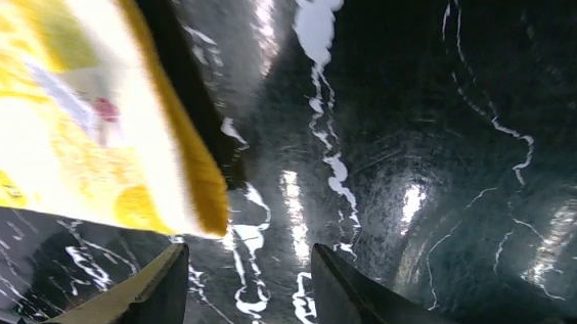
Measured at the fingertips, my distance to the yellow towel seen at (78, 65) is 87 mm.
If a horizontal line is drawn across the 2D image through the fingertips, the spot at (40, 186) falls above it.
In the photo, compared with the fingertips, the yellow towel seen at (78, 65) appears higher.
